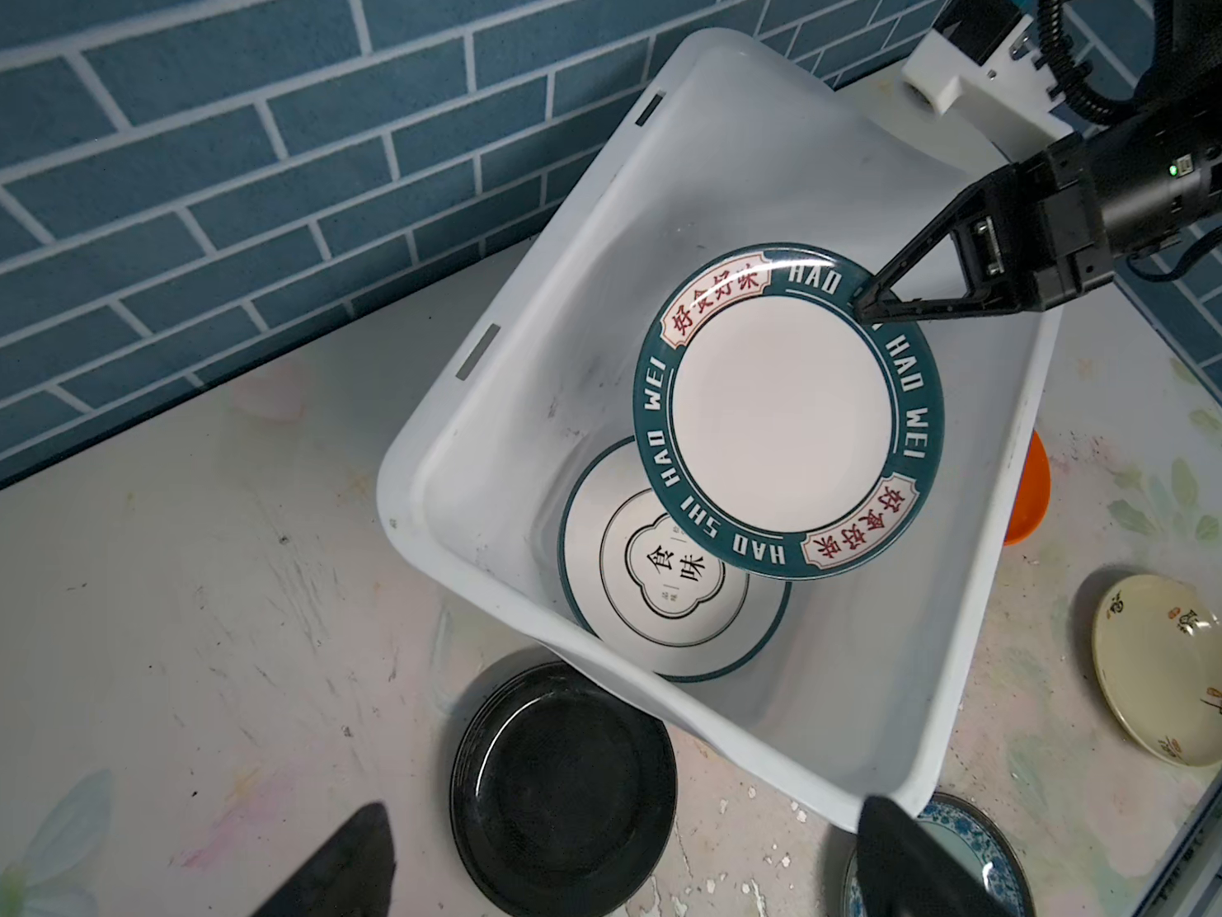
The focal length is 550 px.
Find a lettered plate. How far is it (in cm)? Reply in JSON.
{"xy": [788, 405], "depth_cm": 32.2}
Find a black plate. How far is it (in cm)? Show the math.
Location: (563, 773)
Edges: (462, 742), (656, 862)
Size in the image = sqrt((656 - 462)**2 + (862 - 742)**2) = 228 px
Actual size ~ 14.8 cm
Depth = focal length * actual size / size in the image = 550 * 14.8 / 228 = 35.7 cm
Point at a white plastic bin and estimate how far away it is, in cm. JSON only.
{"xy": [750, 161], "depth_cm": 45.0}
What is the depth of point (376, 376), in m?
0.44
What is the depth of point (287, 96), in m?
0.30
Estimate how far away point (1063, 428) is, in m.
0.55
